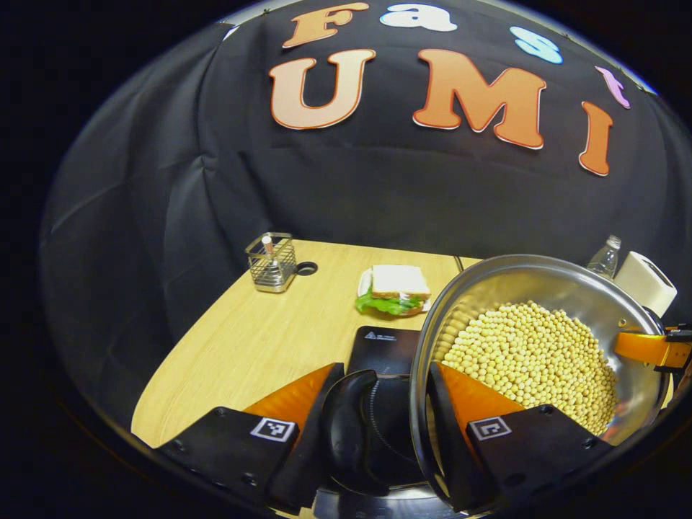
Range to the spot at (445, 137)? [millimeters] ~433 mm.
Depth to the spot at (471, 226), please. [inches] ~22.1 in.
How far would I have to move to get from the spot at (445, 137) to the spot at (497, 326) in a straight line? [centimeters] ~48.6 cm.
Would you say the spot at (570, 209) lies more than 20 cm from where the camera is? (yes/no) Yes.
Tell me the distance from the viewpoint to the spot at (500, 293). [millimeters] ~188 mm.
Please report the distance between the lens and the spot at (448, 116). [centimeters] ~39.5 cm.
